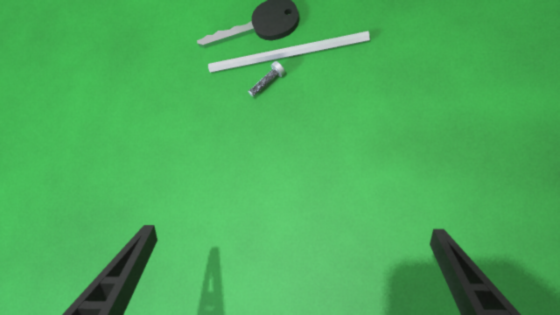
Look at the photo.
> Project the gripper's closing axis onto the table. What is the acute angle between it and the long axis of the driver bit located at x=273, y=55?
~6 deg
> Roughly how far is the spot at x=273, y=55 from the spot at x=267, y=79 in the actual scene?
~0.6 inches
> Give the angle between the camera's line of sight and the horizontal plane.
~64 deg
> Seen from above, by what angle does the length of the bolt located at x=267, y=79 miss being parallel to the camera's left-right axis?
~43 deg
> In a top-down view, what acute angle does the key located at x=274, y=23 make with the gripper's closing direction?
~22 deg
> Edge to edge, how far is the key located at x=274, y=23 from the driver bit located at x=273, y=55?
~0.3 inches
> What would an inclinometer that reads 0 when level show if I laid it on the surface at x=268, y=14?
~0 deg
